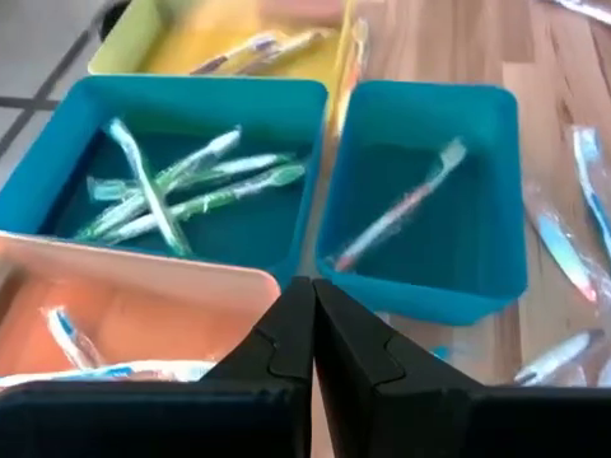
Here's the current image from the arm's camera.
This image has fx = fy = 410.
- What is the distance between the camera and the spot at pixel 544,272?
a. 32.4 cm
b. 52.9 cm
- a. 32.4 cm
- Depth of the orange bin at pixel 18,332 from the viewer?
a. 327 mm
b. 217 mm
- a. 327 mm
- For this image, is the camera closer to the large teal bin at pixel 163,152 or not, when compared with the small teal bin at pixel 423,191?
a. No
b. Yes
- a. No
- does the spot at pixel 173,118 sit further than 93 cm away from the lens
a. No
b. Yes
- a. No
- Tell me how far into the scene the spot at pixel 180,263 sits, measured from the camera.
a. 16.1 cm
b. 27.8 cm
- b. 27.8 cm
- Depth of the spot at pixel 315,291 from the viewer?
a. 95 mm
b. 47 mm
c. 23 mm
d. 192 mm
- a. 95 mm
